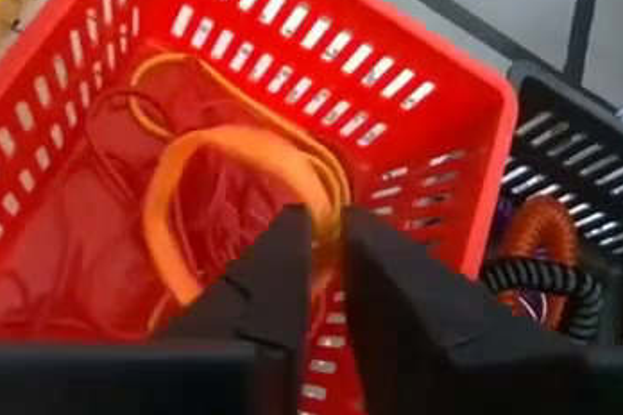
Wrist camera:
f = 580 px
1. If a vertical line through the gripper splits the frame and I delete the piece lacking the orange coil at column 537, row 240, is it the right or left piece that gets deleted? Return JSON.
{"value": "left"}
2. Relative to the orange coil at column 537, row 240, which way, left or right in the camera view, is the gripper's sideways misalignment? Return JSON.
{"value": "left"}
